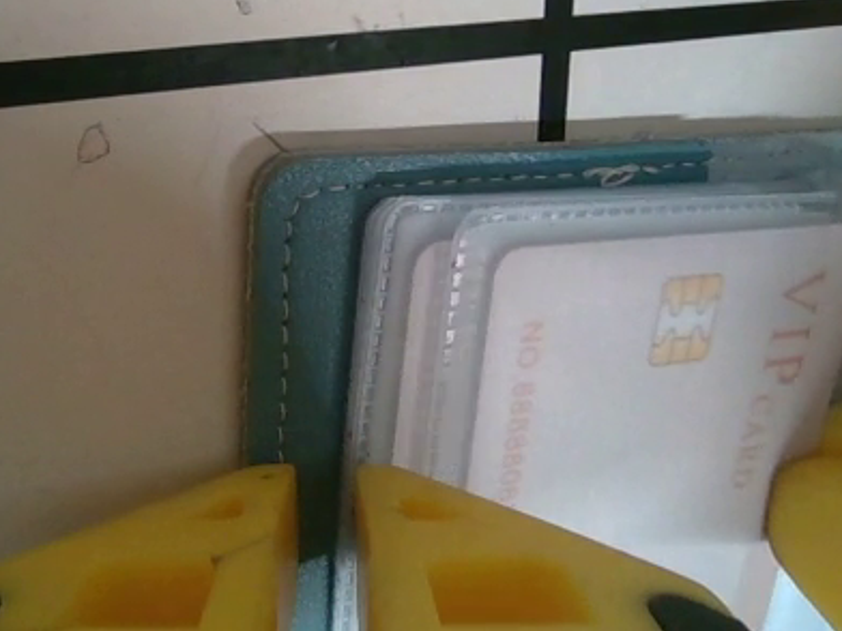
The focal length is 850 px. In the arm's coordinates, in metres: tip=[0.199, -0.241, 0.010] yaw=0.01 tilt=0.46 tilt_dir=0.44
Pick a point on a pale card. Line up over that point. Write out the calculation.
Pale card: pixel (639, 383)
Going straight down, the gripper lands at: (320, 501)
Offset right in the image ≈ 0.039 m
Offset up in the image ≈ 0.010 m
Image right, in the arm's axes = (cos(yaw), sin(yaw)) = (cos(0.01), sin(0.01)) = (1.000, 0.010)
Image up, in the arm's axes = (-sin(yaw), cos(yaw)) = (-0.010, 1.000)
Move = offset right * image right + offset up * image up = 0.039 * (1.000, 0.010) + 0.010 * (-0.010, 1.000) = (0.039, 0.010) m
New position = tip + move = (0.199, -0.241) + (0.039, 0.010) = (0.238, -0.231) m
Length of the move = sqrt(0.039^2 + 0.010^2) = 0.040 m
Lined up before moving (within 0.02 m)? 0.040 >= 0.02, so no
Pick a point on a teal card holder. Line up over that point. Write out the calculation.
Teal card holder: pixel (282, 297)
Going straight down, the gripper lands at: (320, 501)
Offset right in the image ≈ -0.004 m
Offset up in the image ≈ 0.025 m
Image right, in the arm's axes = (cos(yaw), sin(yaw)) = (cos(0.01), sin(0.01)) = (1.000, 0.010)
Image up, in the arm's axes = (-sin(yaw), cos(yaw)) = (-0.010, 1.000)
Move = offset right * image right + offset up * image up = -0.004 * (1.000, 0.010) + 0.025 * (-0.010, 1.000) = (-0.004, 0.025) m
New position = tip + move = (0.199, -0.241) + (-0.004, 0.025) = (0.195, -0.216) m
Length of the move = sqrt((-0.004)^2 + 0.025^2) = 0.025 m
Lined up before moving (within 0.02 m)? 0.025 >= 0.02, so no
